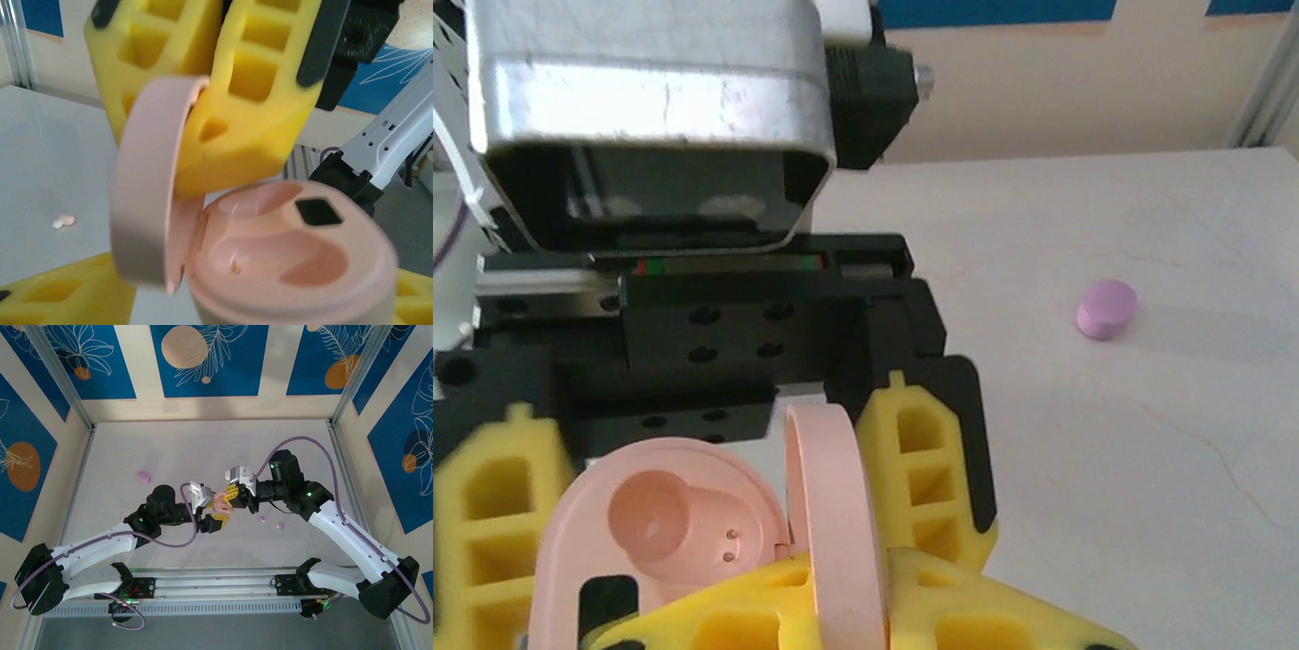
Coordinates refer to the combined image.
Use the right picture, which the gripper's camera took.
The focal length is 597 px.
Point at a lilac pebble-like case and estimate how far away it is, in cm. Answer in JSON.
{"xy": [1105, 307], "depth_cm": 50.1}
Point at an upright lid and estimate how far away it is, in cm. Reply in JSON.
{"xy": [827, 515], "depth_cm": 7.5}
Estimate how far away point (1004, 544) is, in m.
0.391
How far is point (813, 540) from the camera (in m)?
0.073
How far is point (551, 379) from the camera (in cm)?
11.2
